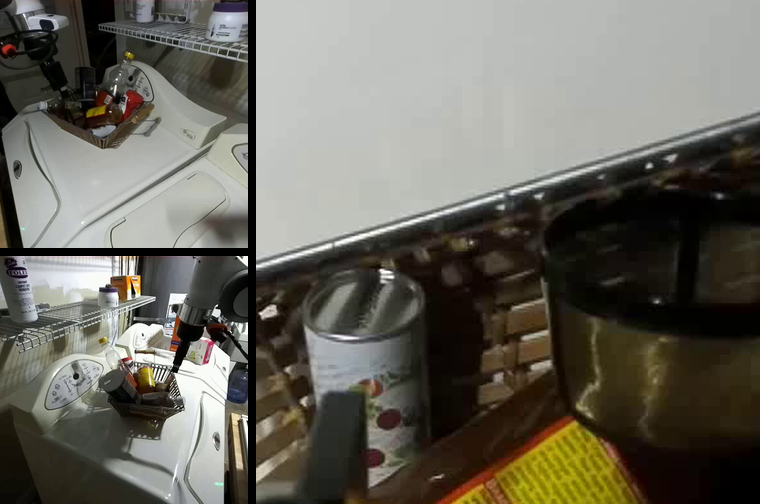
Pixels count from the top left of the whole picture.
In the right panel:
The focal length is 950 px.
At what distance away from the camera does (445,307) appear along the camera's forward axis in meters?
0.321

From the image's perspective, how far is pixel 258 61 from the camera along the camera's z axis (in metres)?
0.309

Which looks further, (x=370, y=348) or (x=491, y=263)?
(x=491, y=263)

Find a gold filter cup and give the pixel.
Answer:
(699, 354)

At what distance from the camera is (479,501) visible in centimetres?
27.4

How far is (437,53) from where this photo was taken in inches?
11.90

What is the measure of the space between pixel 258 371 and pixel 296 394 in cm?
1.6

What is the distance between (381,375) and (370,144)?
0.078 metres

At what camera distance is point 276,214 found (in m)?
0.327

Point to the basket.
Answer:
(506, 210)

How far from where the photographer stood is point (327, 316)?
293mm

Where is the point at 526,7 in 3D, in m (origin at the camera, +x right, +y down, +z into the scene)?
(0.005, -0.074, 0.294)

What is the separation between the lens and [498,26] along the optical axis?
297 mm

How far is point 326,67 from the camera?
0.308 m

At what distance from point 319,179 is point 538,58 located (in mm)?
84

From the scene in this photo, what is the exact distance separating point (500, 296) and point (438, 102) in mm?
67

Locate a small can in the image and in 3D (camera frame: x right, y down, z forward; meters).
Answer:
(366, 369), at (-0.044, 0.036, 0.287)

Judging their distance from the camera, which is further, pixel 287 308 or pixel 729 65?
pixel 287 308

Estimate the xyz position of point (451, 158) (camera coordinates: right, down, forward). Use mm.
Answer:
(-19, -31, 314)
